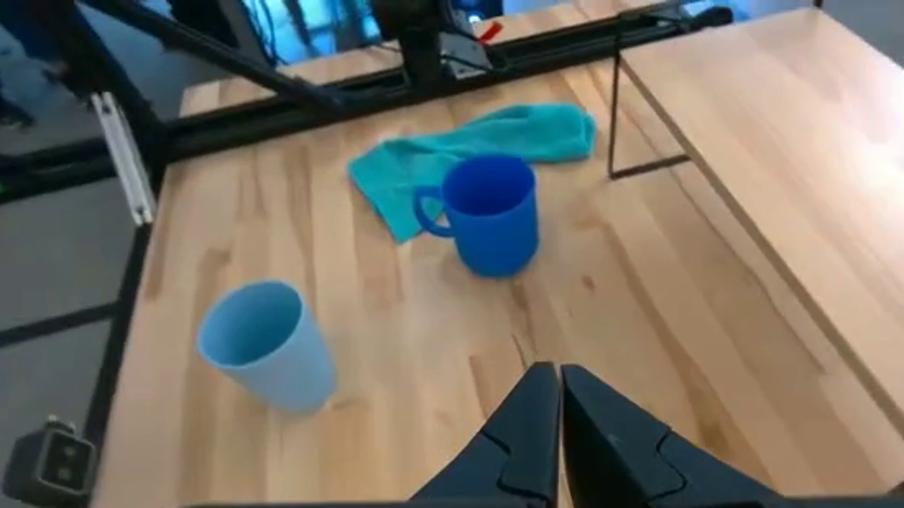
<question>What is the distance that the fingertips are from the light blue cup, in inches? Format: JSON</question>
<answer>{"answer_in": 15.2}</answer>
